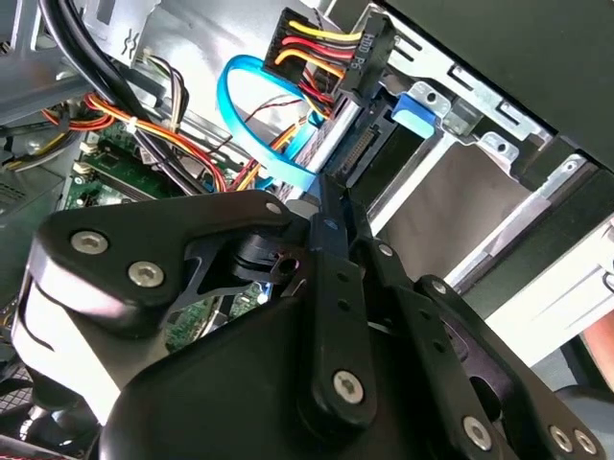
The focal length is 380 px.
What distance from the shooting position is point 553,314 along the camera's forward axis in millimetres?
389

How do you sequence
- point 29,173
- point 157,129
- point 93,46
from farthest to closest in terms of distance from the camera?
point 29,173, point 157,129, point 93,46

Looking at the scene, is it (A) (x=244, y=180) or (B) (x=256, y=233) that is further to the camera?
(A) (x=244, y=180)

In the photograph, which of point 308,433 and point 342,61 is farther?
point 342,61

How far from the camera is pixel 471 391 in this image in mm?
75

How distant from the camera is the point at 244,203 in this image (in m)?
0.107

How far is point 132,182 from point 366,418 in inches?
11.01

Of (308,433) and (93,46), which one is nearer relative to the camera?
(308,433)

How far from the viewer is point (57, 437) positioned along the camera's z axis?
0.307 meters

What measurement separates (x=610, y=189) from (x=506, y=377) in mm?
95

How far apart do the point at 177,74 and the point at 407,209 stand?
195 millimetres

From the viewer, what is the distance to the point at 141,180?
0.297m

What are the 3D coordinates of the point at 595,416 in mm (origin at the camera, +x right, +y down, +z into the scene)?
(502, 328, 653)

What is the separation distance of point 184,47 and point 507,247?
0.260m

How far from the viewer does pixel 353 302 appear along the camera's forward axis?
0.085 metres

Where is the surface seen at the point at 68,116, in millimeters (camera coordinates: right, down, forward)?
(-166, -78, 263)

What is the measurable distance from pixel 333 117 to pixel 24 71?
0.165m

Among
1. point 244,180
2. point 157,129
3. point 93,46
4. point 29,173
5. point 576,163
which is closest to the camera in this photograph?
point 576,163

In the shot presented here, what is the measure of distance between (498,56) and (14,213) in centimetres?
33.0

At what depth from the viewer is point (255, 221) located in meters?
0.102

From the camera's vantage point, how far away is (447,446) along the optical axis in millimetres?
62

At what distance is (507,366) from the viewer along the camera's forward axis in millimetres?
93

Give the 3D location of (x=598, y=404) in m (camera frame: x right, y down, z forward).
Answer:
(0.495, 0.301, 0.638)
